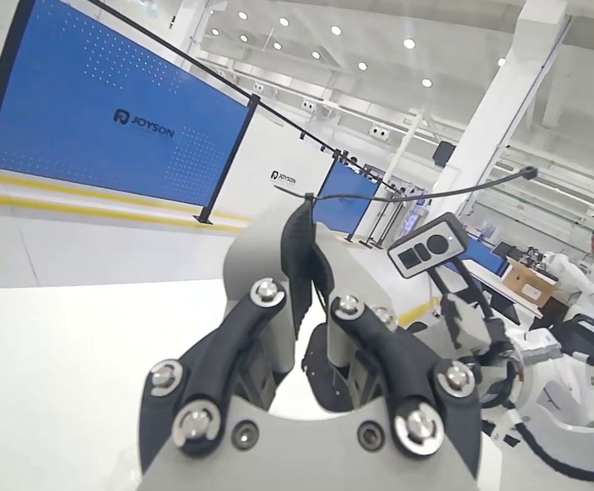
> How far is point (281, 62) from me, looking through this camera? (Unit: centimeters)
554.8 centimeters from the camera.
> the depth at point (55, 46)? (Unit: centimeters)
The camera is 146.7 centimeters from point (55, 46).
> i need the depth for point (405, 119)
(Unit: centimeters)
It's about 522.4 centimeters away.
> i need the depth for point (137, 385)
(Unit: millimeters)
I'd say 347 millimeters.
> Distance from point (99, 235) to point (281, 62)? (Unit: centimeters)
They're about 521.8 centimeters apart.
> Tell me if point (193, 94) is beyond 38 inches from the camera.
Yes.
